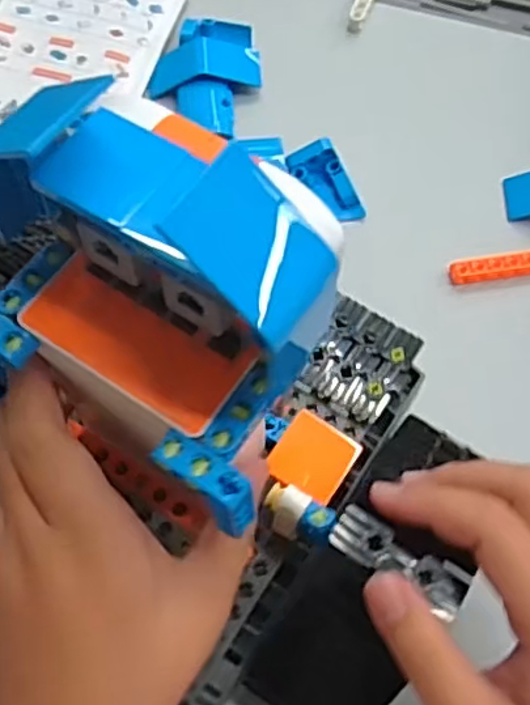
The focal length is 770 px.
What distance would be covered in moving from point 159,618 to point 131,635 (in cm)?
1.1

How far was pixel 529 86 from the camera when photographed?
48.0 cm

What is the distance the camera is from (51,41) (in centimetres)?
48.1

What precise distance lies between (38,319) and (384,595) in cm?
13.9

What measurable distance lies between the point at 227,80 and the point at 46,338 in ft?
0.943

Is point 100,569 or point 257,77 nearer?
point 100,569

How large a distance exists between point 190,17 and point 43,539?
14.65 inches

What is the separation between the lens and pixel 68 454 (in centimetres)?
25.4

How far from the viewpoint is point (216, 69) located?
47.1 centimetres

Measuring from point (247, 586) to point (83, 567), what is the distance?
0.089 metres

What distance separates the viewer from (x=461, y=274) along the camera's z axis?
0.427m

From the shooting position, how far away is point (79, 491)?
0.825 ft

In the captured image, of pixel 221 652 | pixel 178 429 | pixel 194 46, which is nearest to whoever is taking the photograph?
pixel 178 429

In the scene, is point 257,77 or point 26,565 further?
point 257,77

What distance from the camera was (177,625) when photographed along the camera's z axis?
0.265 metres

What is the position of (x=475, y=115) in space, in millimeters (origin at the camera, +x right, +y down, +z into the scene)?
(133, -149, 476)

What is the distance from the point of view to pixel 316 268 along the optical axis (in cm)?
19.3

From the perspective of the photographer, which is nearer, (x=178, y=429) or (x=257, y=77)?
(x=178, y=429)

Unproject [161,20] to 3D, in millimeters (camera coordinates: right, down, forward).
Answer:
(-67, -215, 493)

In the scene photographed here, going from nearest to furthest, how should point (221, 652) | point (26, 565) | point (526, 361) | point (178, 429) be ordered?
point (178, 429)
point (26, 565)
point (221, 652)
point (526, 361)

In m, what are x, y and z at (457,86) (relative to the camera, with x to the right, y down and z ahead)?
(0.124, -0.172, 0.486)

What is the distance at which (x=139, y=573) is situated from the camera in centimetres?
25.5

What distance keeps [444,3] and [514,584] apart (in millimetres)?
429
